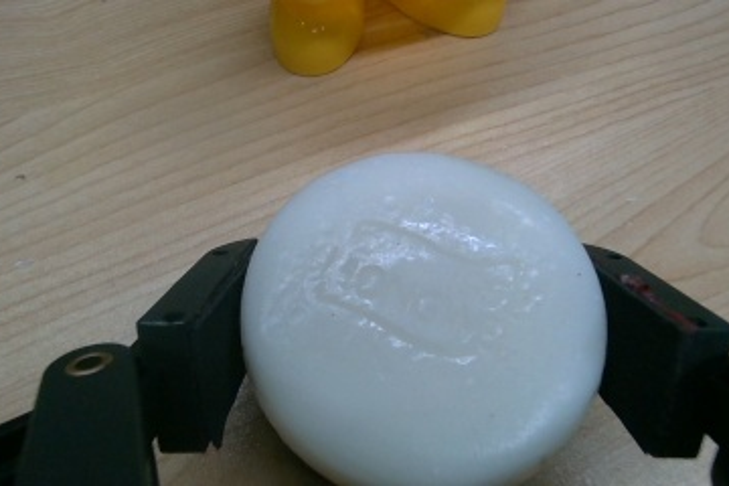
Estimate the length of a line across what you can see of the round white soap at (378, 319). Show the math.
Real size: about 6.1 cm
Edges: (244, 319), (604, 319)
Size in the image = 604 - 244 = 360 px
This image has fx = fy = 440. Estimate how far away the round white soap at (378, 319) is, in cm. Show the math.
Depth = focal length * real size / size in the image = 440 * 6.1 / 360 = 7.5 cm
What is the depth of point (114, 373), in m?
0.06
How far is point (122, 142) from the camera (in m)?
0.14
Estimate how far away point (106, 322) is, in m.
0.11
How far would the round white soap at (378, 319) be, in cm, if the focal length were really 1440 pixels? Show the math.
Depth = focal length * real size / size in the image = 1440 * 6.1 / 360 = 24.4 cm
